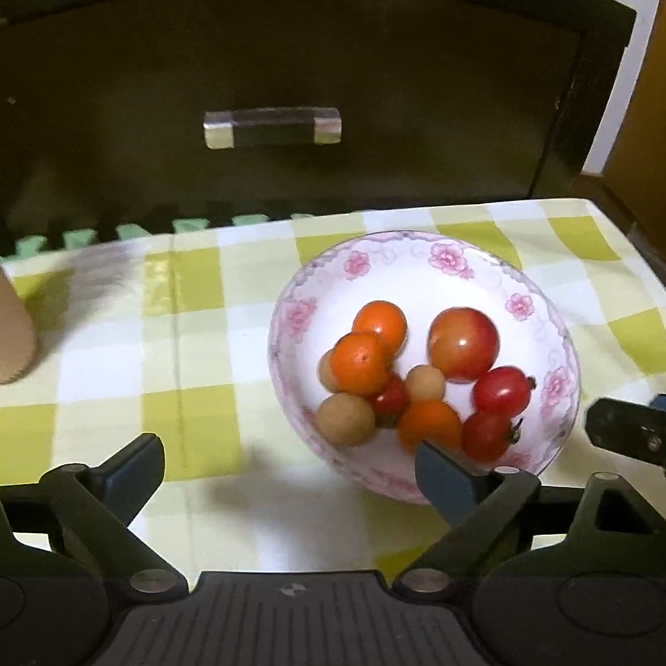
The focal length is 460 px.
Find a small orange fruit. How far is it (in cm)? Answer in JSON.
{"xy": [360, 370], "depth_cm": 21.4}
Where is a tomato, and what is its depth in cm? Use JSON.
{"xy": [463, 340], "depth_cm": 23.8}
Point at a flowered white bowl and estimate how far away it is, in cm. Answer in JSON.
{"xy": [425, 273], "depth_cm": 30.1}
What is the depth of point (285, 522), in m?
0.221
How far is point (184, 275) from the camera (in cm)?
31.4
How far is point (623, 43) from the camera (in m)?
0.230
